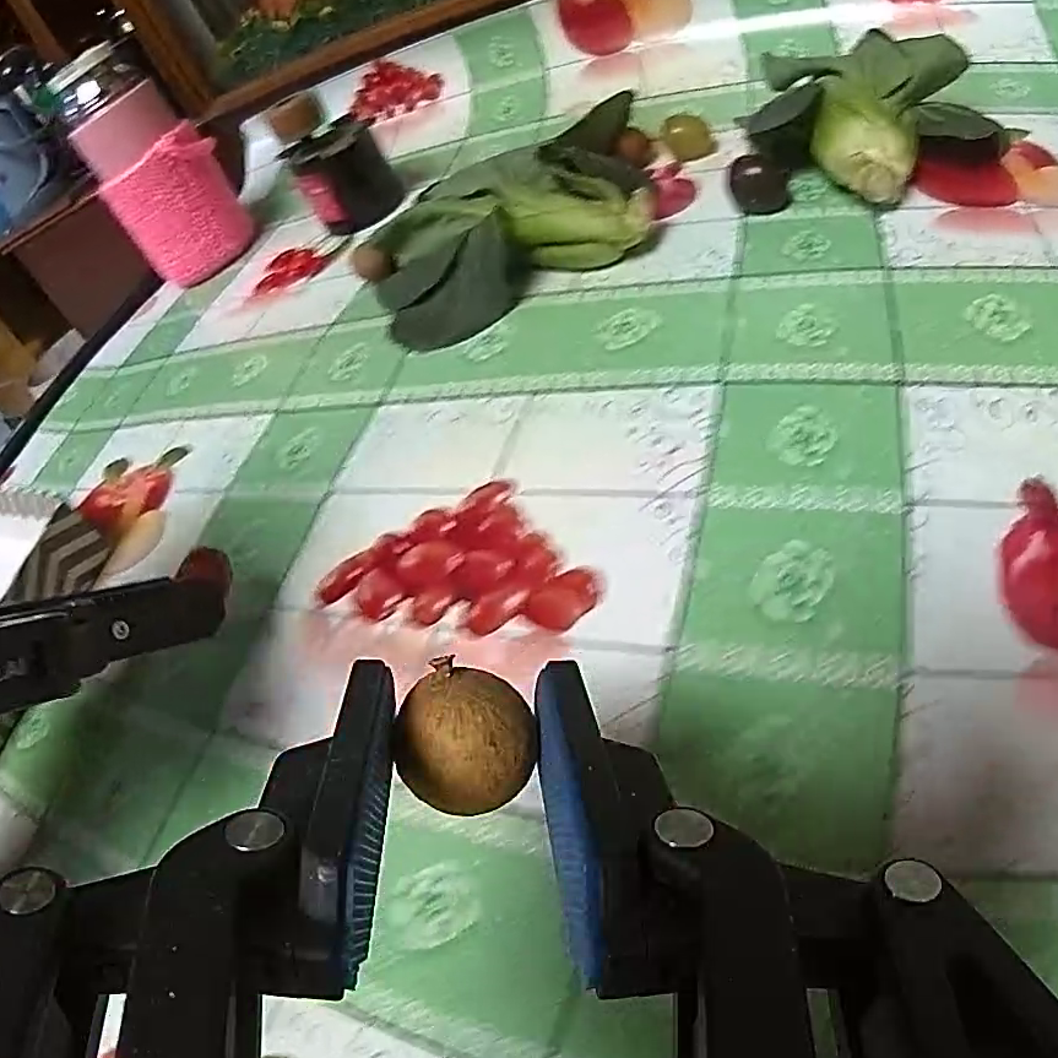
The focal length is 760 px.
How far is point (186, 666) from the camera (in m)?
0.249
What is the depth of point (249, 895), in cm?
7.0
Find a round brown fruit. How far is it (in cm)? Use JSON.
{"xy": [464, 741], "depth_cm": 10.7}
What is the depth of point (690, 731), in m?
0.164
